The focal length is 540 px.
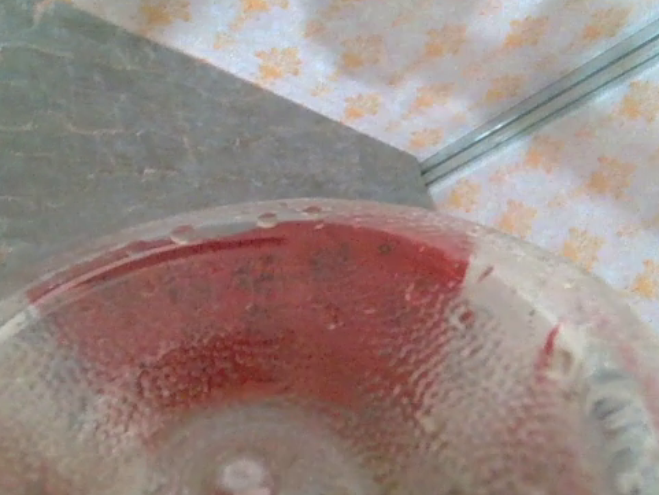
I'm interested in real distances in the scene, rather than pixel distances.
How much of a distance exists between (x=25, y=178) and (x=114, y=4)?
0.206 metres

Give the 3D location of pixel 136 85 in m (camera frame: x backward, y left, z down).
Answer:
(-0.478, 0.173, -0.145)

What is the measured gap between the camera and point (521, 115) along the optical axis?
0.769 metres

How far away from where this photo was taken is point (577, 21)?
64.6 cm

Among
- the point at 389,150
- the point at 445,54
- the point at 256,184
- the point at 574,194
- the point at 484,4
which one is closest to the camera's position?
the point at 256,184

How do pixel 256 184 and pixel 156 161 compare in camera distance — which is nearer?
pixel 156 161

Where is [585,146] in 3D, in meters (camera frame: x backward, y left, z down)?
(-0.727, -0.327, -0.129)

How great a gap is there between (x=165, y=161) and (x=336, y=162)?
0.836 feet

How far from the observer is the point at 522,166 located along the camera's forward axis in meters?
0.782

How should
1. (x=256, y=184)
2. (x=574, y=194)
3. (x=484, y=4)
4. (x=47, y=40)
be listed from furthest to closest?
(x=574, y=194)
(x=484, y=4)
(x=256, y=184)
(x=47, y=40)

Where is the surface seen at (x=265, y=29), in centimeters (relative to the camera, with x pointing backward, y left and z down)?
(-54.9, 6.5, -21.8)

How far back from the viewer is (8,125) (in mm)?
371

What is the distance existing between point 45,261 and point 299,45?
1.168 ft

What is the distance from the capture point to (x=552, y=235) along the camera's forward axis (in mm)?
737

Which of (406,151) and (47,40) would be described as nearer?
(47,40)

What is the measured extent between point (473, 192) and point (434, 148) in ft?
0.286

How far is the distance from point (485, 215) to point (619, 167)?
0.179m

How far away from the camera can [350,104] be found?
69.0 cm

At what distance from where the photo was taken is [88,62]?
44.8 cm

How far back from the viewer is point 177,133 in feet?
1.613

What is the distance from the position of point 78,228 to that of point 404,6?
39.2cm

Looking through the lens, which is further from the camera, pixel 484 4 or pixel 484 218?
pixel 484 218

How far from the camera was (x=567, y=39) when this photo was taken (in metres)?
0.670
